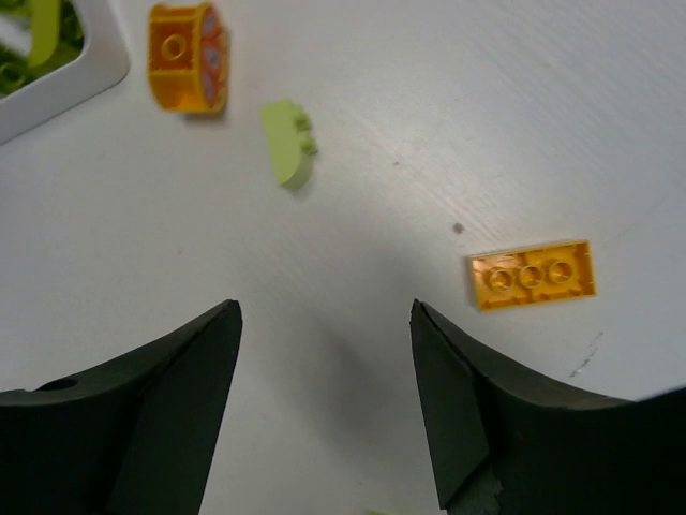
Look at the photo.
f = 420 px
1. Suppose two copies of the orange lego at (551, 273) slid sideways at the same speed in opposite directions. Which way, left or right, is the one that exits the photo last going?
left
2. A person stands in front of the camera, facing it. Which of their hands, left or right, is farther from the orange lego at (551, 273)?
right
